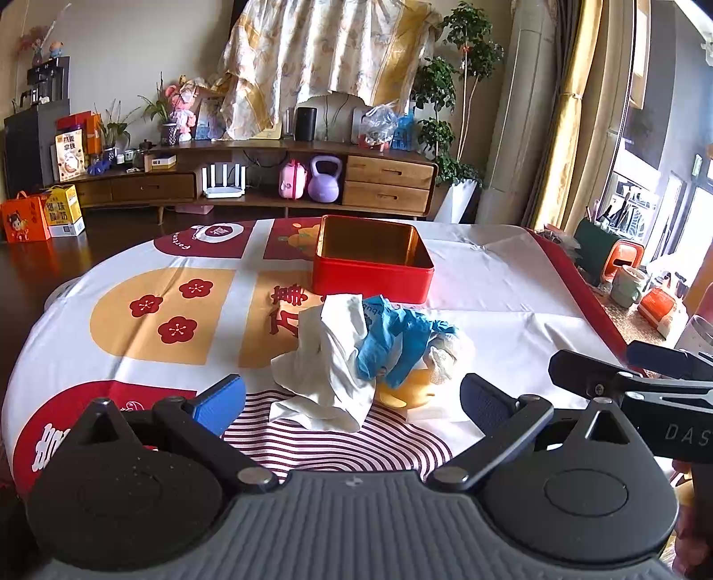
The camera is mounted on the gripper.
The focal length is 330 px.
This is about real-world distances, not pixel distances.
[INFO] Distance (pixel 315,159, pixel 514,258): 1.38 m
[INFO] pixel 141,130 → pixel 561,66 length: 2.62 m
[INFO] nearest pick (pixel 143,307, pixel 514,258): pixel 143,307
[INFO] pixel 561,66 camera range: 1.28 m
[INFO] pixel 447,34 camera range: 1.47 m
[INFO] lens-to-pixel 141,130 distance: 1.66 m
[INFO] deeper object, pixel 315,159 vs pixel 575,245: pixel 315,159
